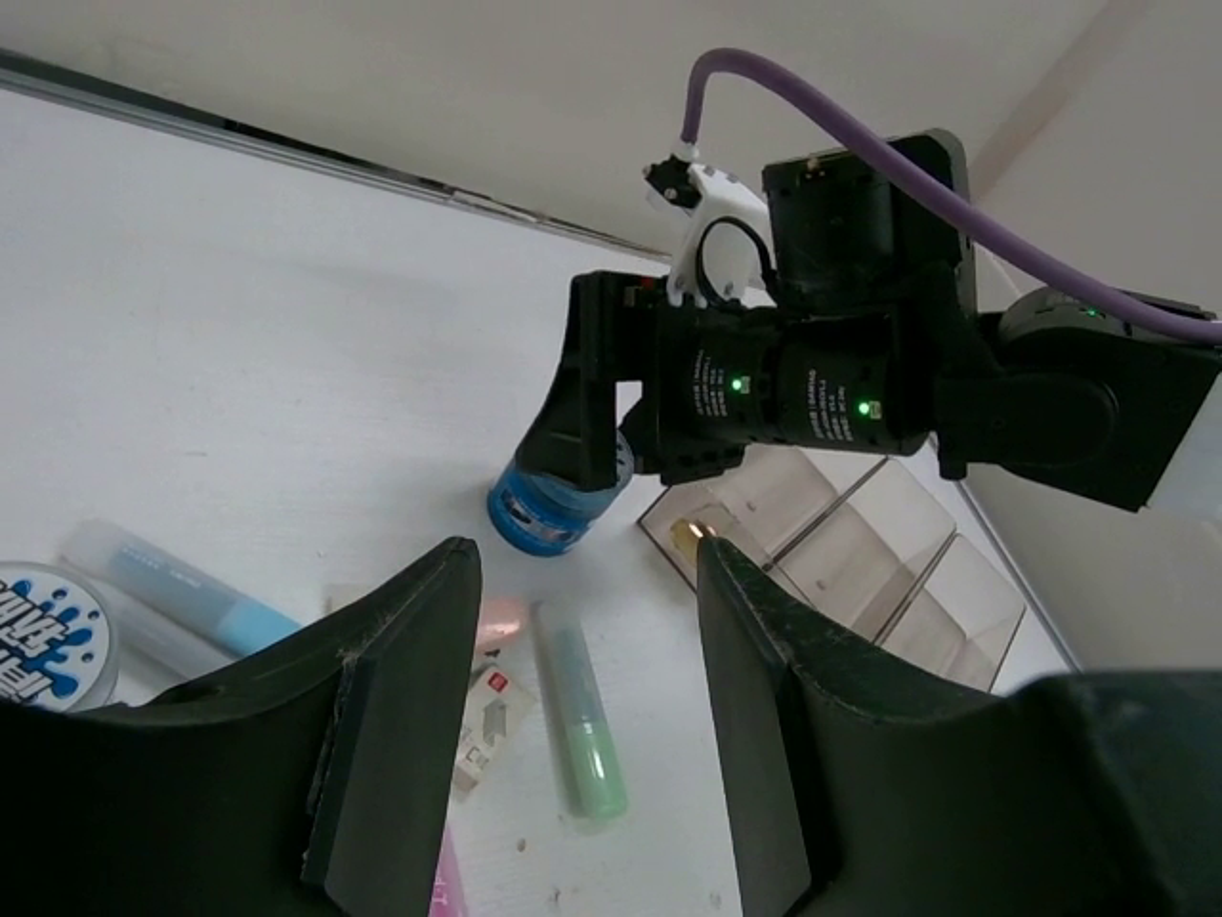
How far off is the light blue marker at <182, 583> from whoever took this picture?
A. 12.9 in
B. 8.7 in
A.

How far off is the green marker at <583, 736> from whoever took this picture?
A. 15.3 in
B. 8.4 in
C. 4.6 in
A.

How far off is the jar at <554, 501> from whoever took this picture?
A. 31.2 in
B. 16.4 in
B.

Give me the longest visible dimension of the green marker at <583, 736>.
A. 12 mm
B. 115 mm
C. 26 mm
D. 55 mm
B.

